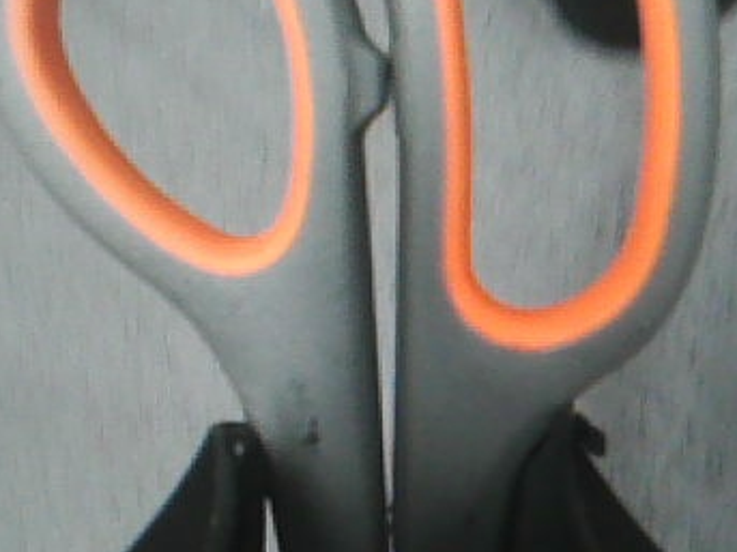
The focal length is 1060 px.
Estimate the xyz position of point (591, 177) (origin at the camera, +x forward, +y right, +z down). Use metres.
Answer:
(0.362, 0.077, -0.034)

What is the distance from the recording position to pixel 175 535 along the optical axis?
0.089 meters

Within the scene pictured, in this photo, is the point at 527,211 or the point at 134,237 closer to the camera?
the point at 134,237

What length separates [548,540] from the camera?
94 mm

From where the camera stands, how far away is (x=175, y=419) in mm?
431

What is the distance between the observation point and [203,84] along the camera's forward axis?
0.488 meters

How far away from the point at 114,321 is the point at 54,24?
1.206 feet

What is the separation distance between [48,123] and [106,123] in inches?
16.67

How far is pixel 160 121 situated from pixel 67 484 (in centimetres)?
16.7

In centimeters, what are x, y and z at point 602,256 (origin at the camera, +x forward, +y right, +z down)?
(35.1, 7.8, -0.6)

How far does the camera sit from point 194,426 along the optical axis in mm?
425

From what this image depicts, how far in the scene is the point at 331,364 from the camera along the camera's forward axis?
0.110m

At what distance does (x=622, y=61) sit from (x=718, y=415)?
129mm

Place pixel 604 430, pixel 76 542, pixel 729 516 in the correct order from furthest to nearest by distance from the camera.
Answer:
pixel 76 542
pixel 604 430
pixel 729 516

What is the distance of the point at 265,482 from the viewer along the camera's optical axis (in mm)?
104

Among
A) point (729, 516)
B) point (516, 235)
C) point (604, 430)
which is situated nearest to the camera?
point (729, 516)

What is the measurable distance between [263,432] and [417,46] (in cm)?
4.4

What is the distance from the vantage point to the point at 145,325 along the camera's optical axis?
0.457m

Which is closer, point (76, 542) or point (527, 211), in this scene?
point (527, 211)

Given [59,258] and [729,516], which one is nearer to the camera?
[729,516]

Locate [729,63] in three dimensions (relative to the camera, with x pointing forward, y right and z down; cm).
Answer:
(34.5, 12.0, -7.0)

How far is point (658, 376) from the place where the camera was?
32.8 centimetres

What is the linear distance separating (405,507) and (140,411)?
34.5cm
